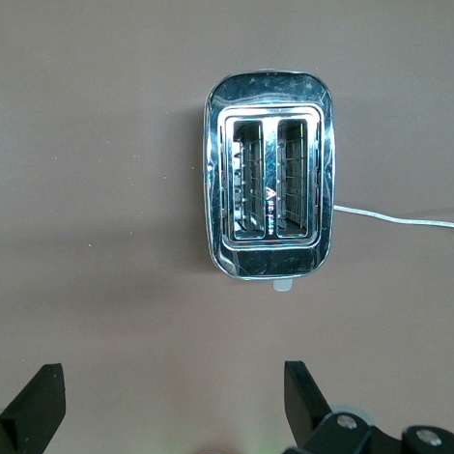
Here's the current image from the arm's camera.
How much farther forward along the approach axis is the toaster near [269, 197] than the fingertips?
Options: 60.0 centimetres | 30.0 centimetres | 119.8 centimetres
30.0 centimetres
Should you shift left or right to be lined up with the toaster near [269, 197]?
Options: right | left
right
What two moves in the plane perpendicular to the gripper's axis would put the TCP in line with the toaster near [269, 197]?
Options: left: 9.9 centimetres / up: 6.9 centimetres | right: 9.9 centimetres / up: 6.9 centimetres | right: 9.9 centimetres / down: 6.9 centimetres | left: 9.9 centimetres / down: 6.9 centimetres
right: 9.9 centimetres / up: 6.9 centimetres
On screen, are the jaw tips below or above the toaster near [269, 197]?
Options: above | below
below
